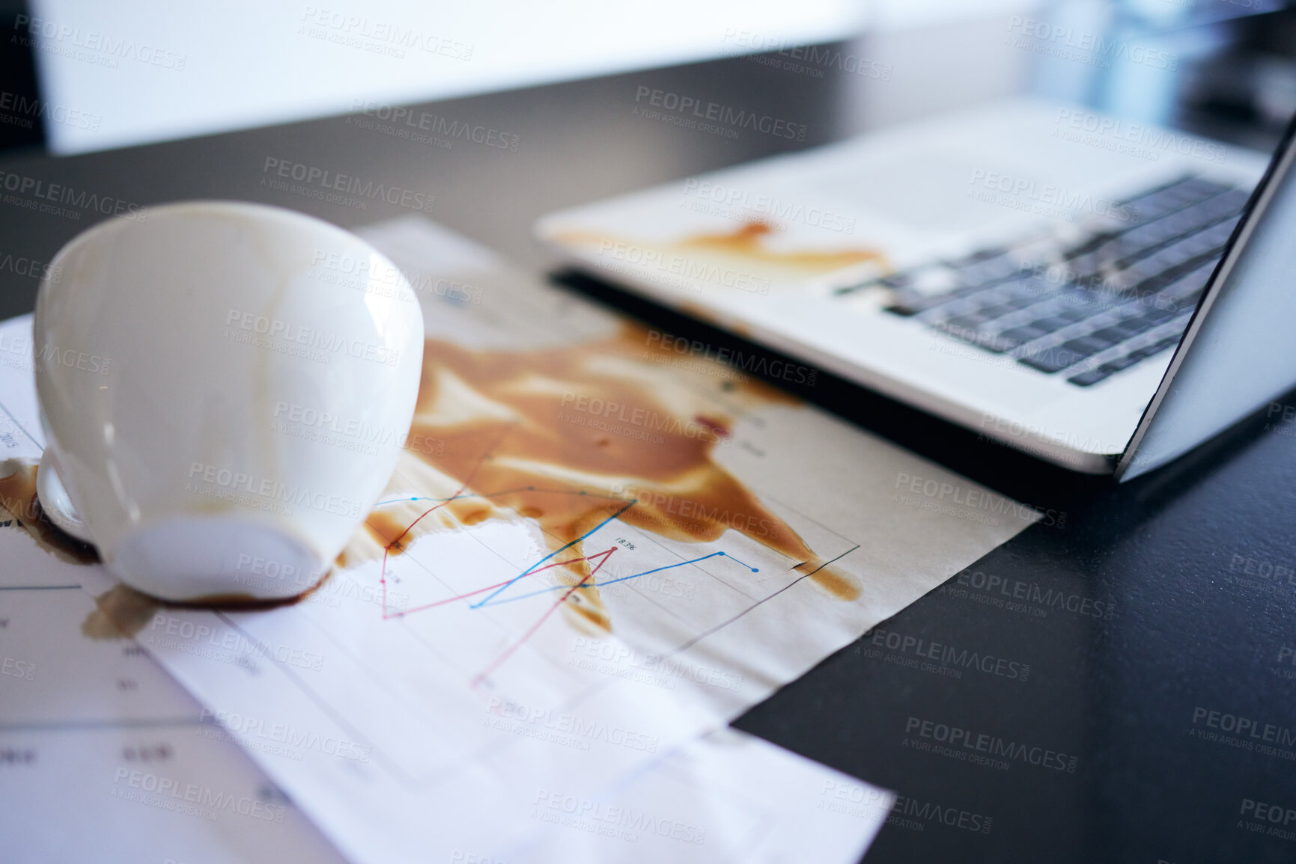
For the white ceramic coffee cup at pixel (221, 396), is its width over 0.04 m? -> yes
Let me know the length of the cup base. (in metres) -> Probably 0.051 m.
